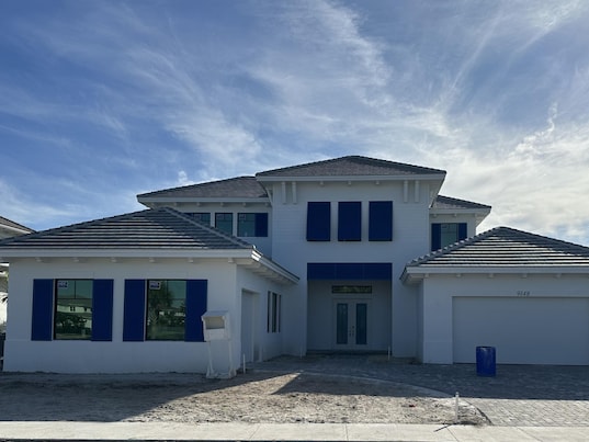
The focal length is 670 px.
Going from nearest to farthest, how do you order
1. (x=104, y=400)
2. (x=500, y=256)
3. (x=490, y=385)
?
(x=104, y=400) → (x=490, y=385) → (x=500, y=256)

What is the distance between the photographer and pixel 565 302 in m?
20.7

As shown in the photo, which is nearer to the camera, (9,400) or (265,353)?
(9,400)

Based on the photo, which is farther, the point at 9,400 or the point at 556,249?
the point at 556,249

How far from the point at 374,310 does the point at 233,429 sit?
60.1 ft

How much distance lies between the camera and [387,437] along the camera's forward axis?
980 centimetres

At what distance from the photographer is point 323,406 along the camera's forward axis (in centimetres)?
1253

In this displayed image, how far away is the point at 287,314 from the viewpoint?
1040 inches

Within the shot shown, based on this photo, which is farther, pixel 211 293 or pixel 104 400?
pixel 211 293

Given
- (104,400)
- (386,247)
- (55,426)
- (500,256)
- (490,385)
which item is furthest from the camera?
(386,247)

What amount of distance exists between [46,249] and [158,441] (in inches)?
376

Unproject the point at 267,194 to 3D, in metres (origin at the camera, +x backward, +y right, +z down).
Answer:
(-27.77, -1.14, -1.09)

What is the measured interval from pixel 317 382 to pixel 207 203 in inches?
535

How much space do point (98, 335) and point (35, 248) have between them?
110 inches

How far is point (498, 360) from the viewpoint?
20.7 m

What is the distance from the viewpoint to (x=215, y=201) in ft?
91.4

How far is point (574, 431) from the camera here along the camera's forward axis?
33.6 feet

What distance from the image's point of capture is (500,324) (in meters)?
20.8

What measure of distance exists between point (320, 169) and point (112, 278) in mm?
10917

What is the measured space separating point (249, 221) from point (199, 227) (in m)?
9.43

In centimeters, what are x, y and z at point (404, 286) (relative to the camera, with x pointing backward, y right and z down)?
(-2560, 423, 254)

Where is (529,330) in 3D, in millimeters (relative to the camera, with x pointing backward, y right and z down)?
(-20742, 7376, 3447)

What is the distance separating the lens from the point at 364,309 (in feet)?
92.8
